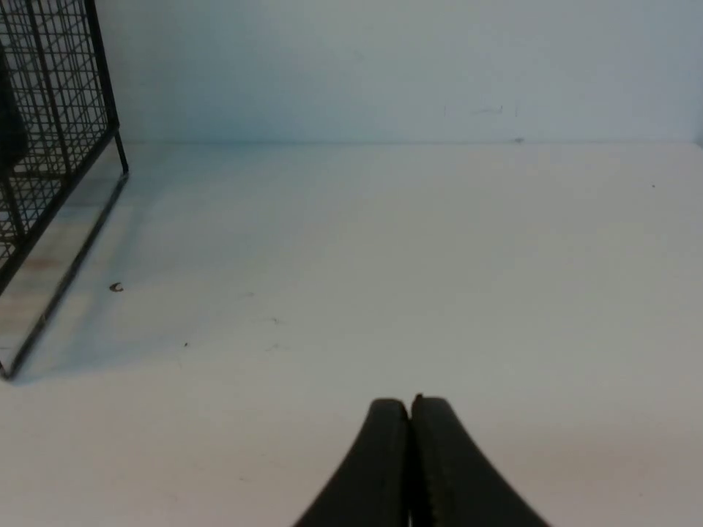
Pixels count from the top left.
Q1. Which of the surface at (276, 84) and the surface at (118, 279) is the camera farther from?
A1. the surface at (276, 84)

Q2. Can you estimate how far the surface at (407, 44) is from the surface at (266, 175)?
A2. ~19 cm

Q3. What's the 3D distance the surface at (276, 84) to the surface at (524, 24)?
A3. ~25 cm

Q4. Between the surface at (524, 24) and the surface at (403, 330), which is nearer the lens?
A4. the surface at (403, 330)

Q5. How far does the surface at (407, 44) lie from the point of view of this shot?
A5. ~66 cm

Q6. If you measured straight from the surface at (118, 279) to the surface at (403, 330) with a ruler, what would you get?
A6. ~22 cm

